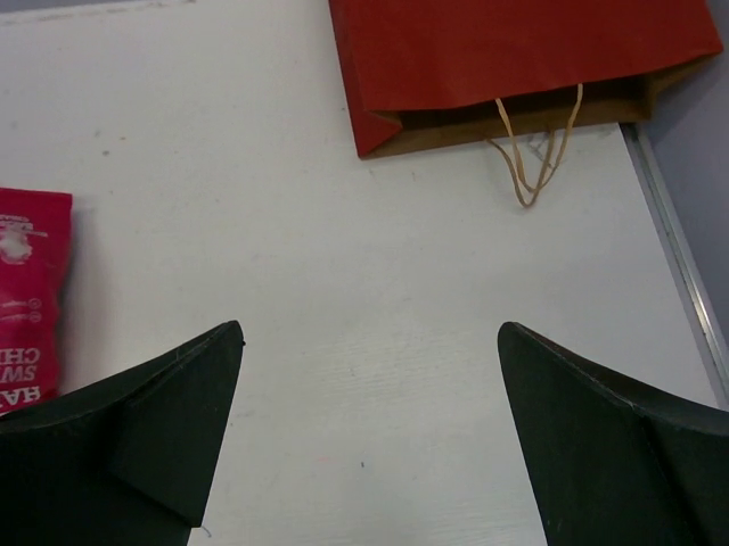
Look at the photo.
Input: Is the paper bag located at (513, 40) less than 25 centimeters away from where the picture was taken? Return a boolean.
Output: False
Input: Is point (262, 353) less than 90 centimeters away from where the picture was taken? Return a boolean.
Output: True
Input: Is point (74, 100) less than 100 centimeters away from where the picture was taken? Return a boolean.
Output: True
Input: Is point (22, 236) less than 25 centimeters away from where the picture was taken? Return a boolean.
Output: False
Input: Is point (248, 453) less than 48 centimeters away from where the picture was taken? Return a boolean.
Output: True
